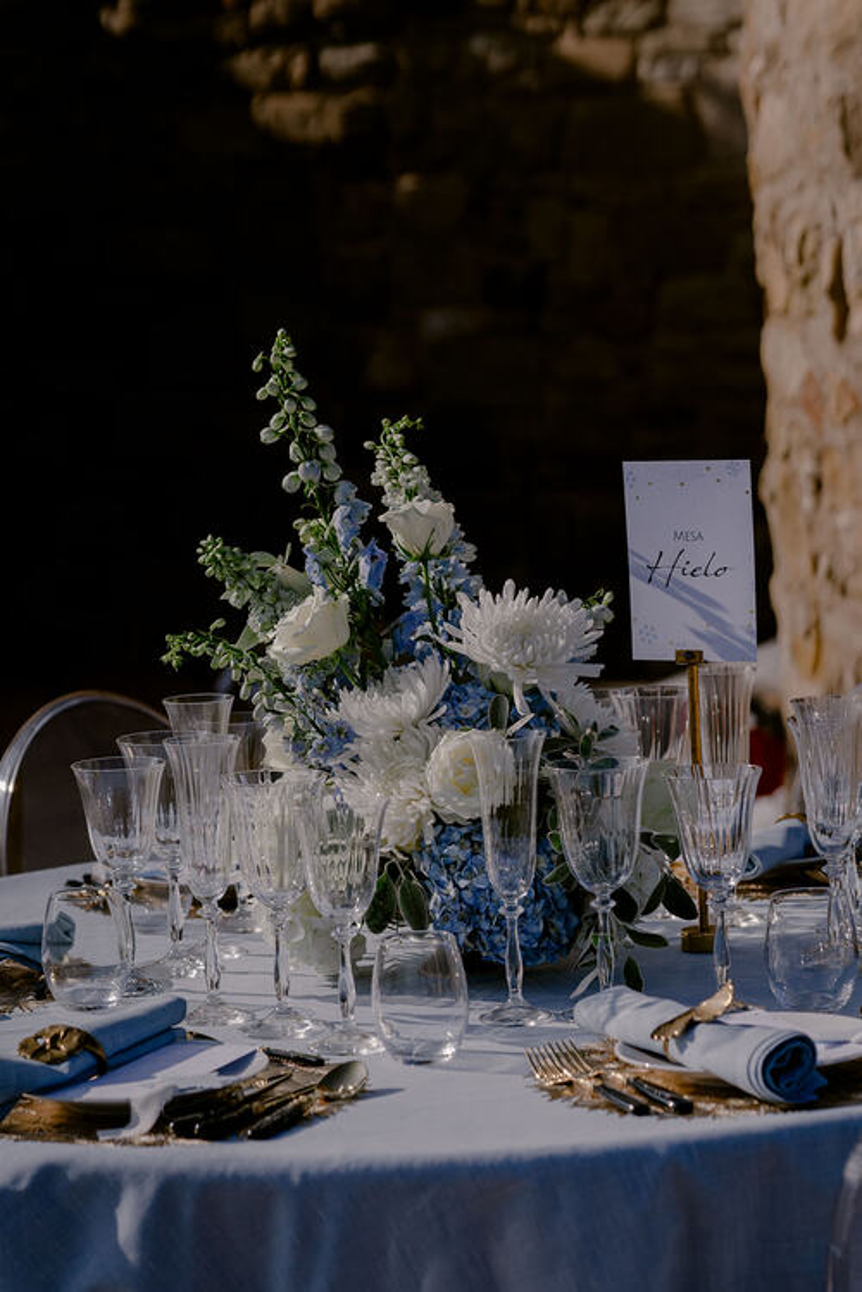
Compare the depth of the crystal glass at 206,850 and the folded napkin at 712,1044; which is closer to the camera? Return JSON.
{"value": "folded napkin"}
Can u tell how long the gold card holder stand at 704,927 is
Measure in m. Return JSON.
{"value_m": 0.23}
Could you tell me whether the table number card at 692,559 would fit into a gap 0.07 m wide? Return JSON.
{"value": false}
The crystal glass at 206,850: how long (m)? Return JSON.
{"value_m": 0.21}
